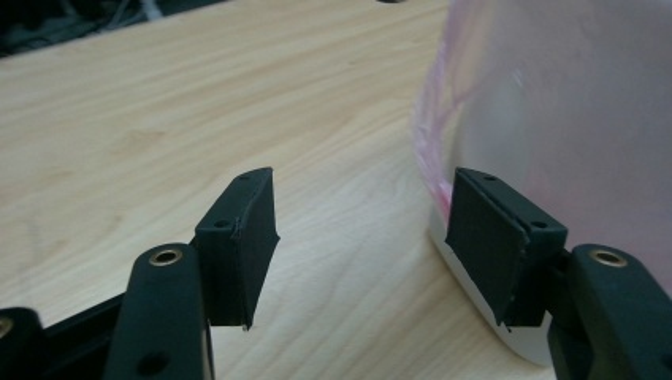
In this photo, of the spot at pixel <137, 176> and the spot at pixel <186, 108>, the more distant one is the spot at pixel <186, 108>.
The real-world distance between the spot at pixel <186, 108> and the spot at pixel <137, 176> is approximately 74 millimetres.
Relative to the camera, the spot at pixel <276, 301> sits at a depth of 185 millimetres.
